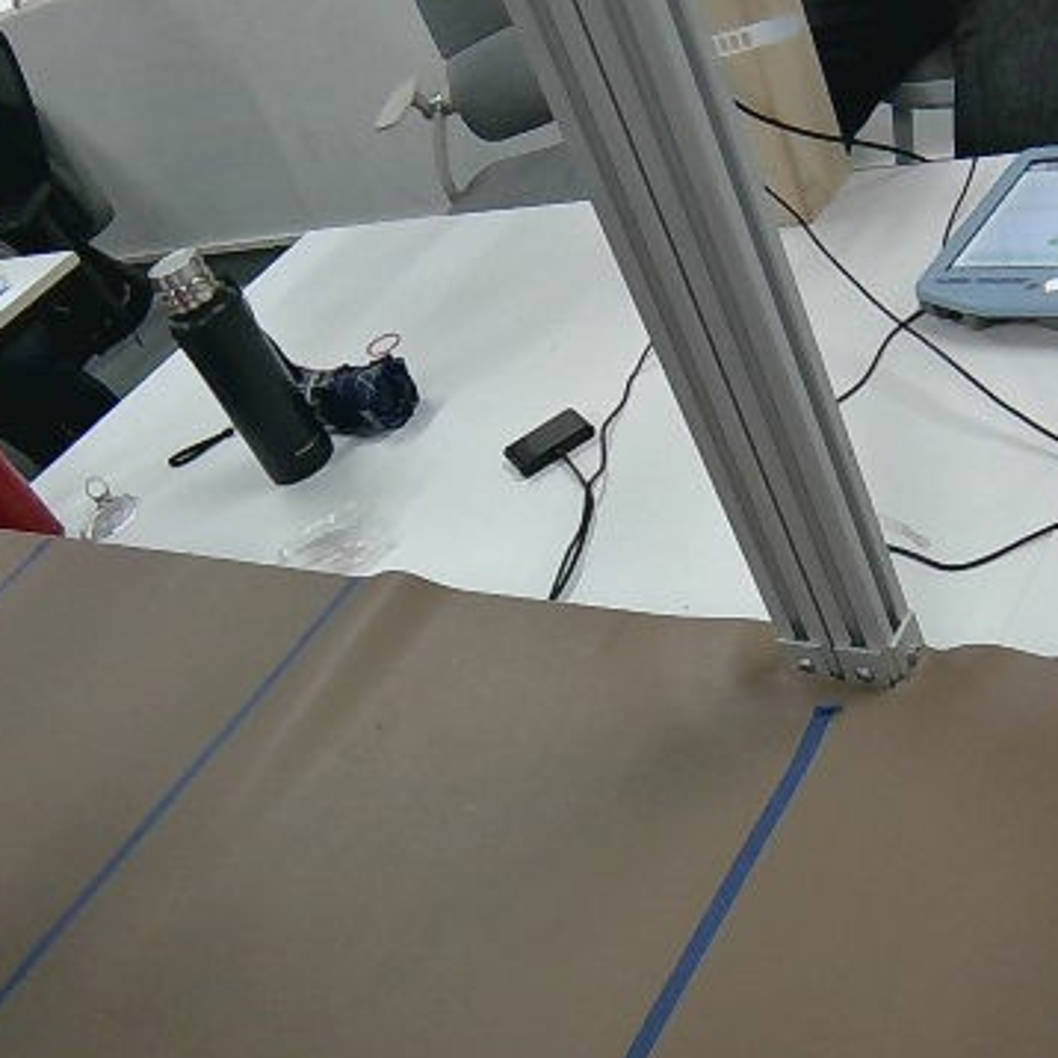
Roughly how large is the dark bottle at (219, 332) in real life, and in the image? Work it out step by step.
Physical span ≈ 23.2 cm
Endpoints: (168, 255), (312, 472)
Span in the image = √((312 − 168)² + (472 − 255)²) = 260 px
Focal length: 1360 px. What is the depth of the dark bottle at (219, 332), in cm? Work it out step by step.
Depth = focal length × physical span ÷ span in the image = 1360 × 23.2 ÷ 260 = 121.4 cm
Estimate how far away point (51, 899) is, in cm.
82.5
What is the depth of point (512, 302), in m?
1.423
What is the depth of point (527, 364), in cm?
131.2
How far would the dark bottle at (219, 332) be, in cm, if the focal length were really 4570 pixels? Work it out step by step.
Depth = focal length × physical span ÷ span in the image = 4570 × 23.2 ÷ 260 = 407.8 cm
